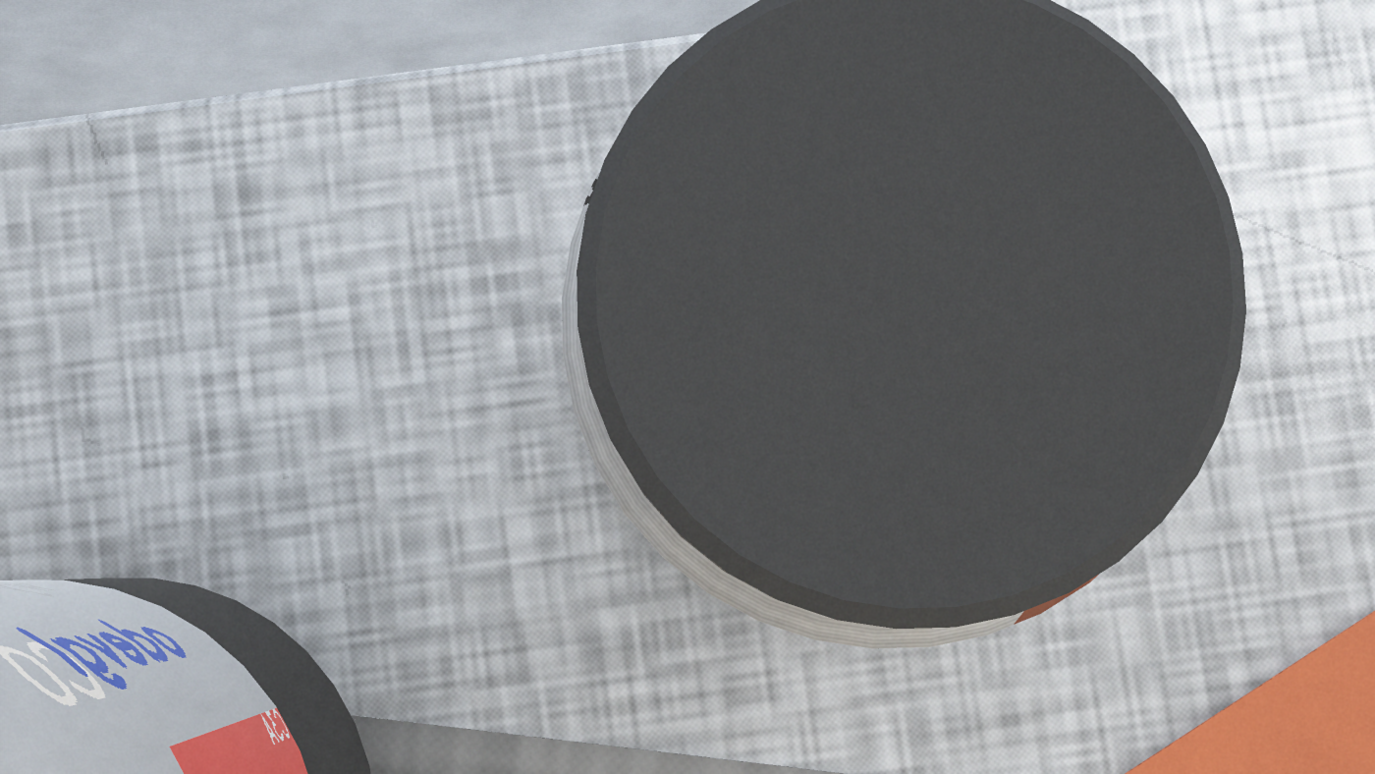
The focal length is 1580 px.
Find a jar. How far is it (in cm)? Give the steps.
Location: (903, 313)
Opposite edges: (562, 324), (1244, 324)
Apparent span = 1244 - 562 = 682 px
Physical span ≈ 7.0 cm
Distance = focal length · physical span / apparent span = 1580 · 7.0 / 682 = 16.2 cm
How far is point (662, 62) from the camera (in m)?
0.288
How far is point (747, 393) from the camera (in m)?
0.152
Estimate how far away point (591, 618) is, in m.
0.277
